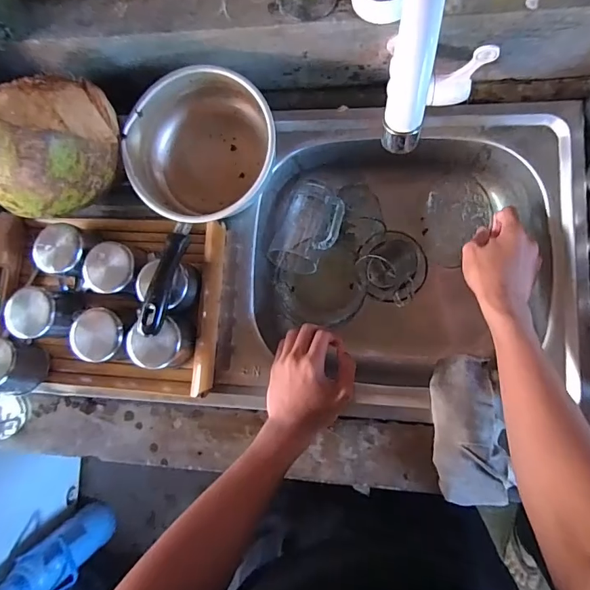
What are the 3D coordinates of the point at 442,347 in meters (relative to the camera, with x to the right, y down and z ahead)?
(0.297, 0.102, 0.851)

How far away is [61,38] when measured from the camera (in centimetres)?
50.2

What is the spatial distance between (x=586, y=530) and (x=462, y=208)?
0.391 m

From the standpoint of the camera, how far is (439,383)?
517mm

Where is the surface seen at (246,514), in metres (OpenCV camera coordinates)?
(-0.046, 0.207, 0.425)

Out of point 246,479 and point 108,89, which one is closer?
point 246,479

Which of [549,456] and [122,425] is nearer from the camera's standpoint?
[549,456]

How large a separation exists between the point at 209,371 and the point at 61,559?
45.68 inches

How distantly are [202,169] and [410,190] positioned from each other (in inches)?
12.39

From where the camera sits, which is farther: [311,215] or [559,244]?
[311,215]

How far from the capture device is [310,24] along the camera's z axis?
0.453 meters

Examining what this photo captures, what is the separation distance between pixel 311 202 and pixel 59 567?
1.333m

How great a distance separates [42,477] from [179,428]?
105.4 cm

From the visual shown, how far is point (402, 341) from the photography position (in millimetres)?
871

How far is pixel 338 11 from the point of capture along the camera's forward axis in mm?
442

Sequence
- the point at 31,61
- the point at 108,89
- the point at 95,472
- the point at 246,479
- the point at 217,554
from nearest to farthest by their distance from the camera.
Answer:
the point at 217,554, the point at 246,479, the point at 31,61, the point at 108,89, the point at 95,472

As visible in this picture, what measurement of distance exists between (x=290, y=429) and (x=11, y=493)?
1.175 metres

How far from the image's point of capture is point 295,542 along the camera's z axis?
1.666ft

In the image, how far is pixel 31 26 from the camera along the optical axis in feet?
1.676

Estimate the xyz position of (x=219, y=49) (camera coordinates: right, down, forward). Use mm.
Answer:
(-94, -308, 501)

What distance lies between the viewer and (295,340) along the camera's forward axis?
0.529 m

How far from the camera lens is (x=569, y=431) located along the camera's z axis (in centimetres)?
38.9

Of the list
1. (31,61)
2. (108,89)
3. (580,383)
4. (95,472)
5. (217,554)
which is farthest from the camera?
(95,472)
